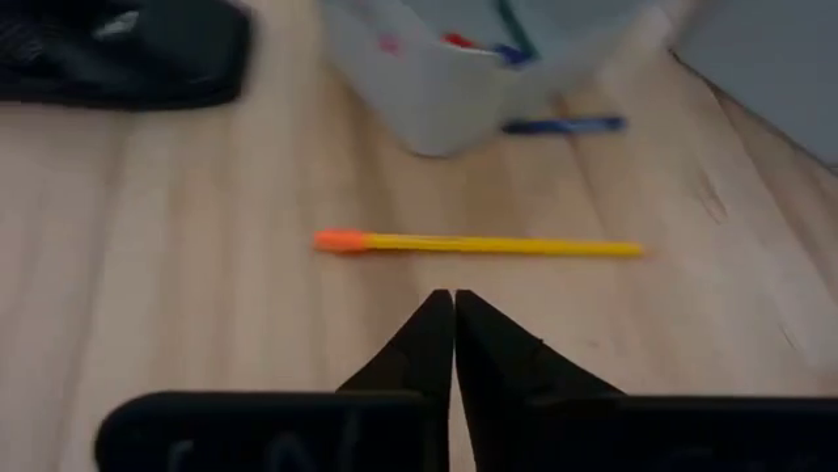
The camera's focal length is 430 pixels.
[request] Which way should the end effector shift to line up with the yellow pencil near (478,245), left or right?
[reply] Right
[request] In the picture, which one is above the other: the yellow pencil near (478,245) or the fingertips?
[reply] The yellow pencil near (478,245)
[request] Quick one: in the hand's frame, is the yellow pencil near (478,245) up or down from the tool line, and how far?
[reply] 22 millimeters down
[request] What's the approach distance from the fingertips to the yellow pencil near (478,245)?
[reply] Around 108 millimeters
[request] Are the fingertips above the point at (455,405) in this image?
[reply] Yes
